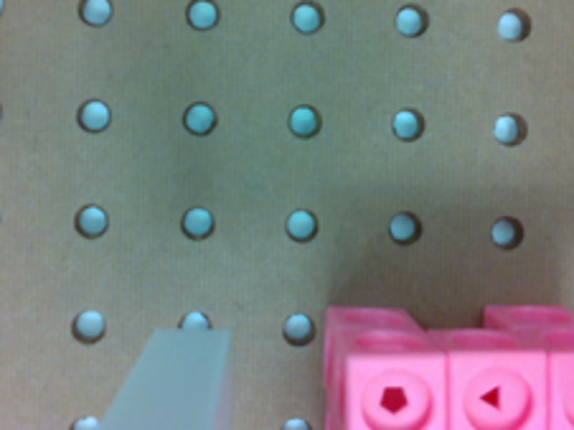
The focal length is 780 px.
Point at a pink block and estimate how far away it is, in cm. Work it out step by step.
Position in the image: (496, 367)
Endpoints: (447, 392), (546, 389)
Size in pixels = √((546 − 447)² + (392 − 389)²) = 99 px
Physical size ≈ 2.0 cm
Distance from the camera = focal length × physical size / size in pixels = 780 × 2.0 / 99 = 15.8 cm
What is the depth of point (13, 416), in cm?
18.7
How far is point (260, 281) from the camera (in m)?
0.19
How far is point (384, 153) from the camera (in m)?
0.19
